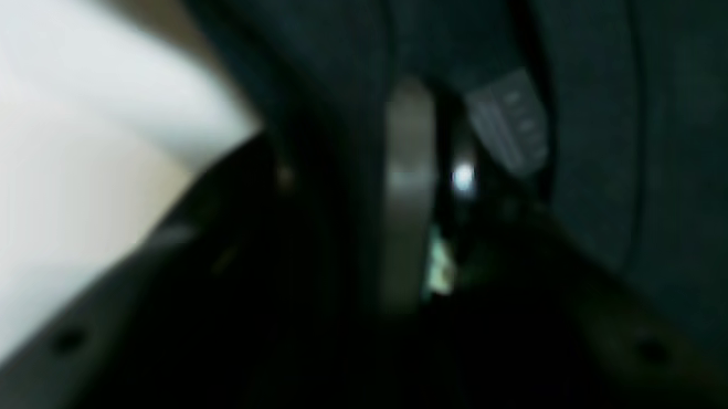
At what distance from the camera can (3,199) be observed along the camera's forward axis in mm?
87

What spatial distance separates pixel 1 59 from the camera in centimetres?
8.2

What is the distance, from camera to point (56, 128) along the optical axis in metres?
0.09

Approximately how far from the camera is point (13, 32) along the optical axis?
8.1 cm

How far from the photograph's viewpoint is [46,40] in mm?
84

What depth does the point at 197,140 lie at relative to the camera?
97 millimetres

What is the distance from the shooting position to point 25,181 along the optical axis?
0.09 metres
